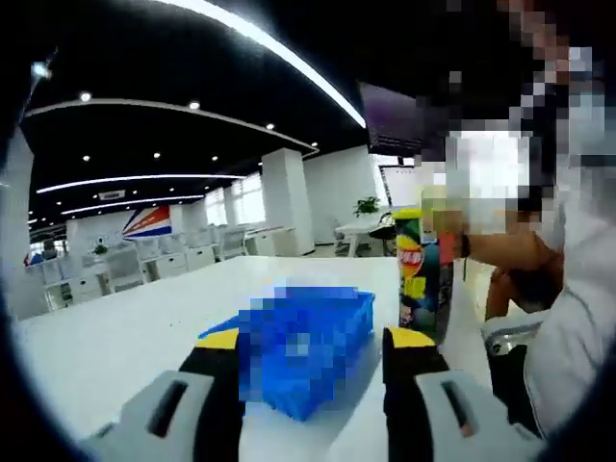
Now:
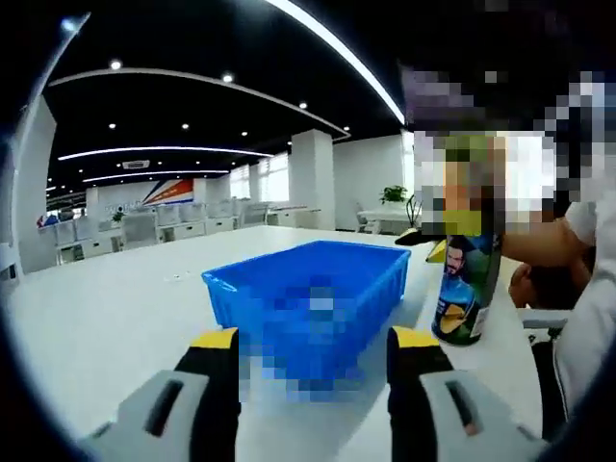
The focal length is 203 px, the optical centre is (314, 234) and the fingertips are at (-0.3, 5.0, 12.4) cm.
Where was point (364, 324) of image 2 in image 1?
[339, 361]
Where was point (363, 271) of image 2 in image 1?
[336, 312]
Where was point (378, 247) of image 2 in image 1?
[347, 295]
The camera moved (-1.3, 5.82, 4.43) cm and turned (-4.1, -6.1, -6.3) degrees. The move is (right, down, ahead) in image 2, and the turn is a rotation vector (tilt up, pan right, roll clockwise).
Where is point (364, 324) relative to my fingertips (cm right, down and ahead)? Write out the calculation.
In image 1: (339, 361)
Lens distortion: too large to triangulate
Depth by eye: about 15.9 cm
Right of the camera: about 4.3 cm
Down from the camera: about 7.8 cm
Offset = (right, down, depth) - fingertips = (4.3, 7.8, 15.9) - (-0.3, 5.0, 12.4) = (4.6, 2.8, 3.5) cm
Would closing now pinch that exact spot? no
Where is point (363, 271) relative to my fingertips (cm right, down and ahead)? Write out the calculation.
In image 1: (336, 312)
Lens distortion: too large to triangulate
Depth by eye: about 31.3 cm
Right of the camera: about 7.8 cm
Down from the camera: about 6.0 cm
Offset = (right, down, depth) - fingertips = (7.8, 6.0, 31.3) - (-0.3, 5.0, 12.4) = (8.1, 1.0, 18.9) cm
Would closing now pinch that exact spot? no
